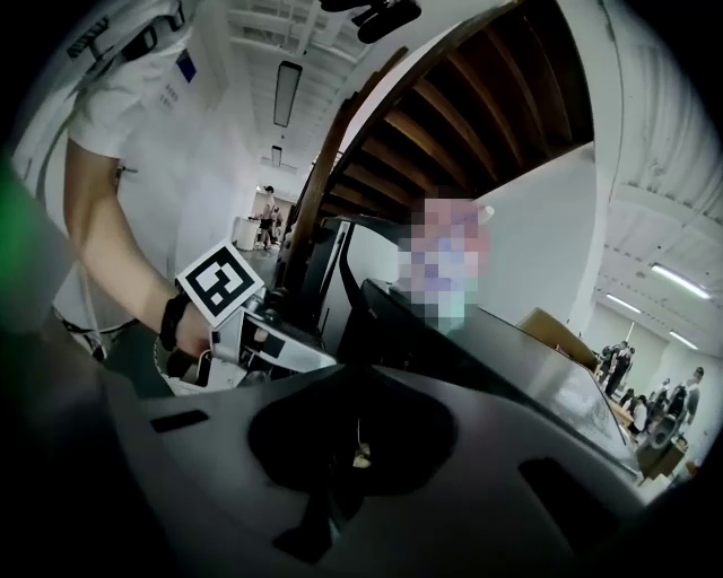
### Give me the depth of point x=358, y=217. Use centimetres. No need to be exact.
76 centimetres.

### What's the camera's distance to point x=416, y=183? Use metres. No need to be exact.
1.32 metres.

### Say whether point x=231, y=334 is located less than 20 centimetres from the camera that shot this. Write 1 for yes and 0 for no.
1

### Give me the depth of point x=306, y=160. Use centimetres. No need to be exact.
332 centimetres.

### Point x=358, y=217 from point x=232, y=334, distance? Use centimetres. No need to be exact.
73 centimetres.

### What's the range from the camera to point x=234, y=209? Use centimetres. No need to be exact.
282 centimetres.

